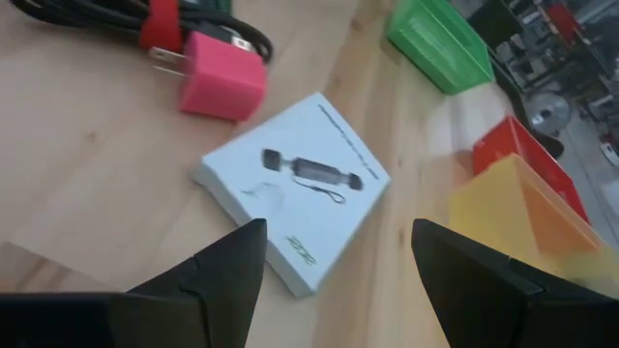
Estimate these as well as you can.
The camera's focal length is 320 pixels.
Q: left shift needed to align gripper with the red basket near (508, 140)?
A: No.
Q: left shift needed to align gripper with the green basket near (432, 35)?
A: No.
Q: left shift needed to align gripper with the white box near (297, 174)?
A: Yes.
Q: left shift needed to align gripper with the yellow bin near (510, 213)?
A: No.
Q: Looking down the gripper's axis, how far ahead of the tips is the white box, in mm? Digits only.
A: 73
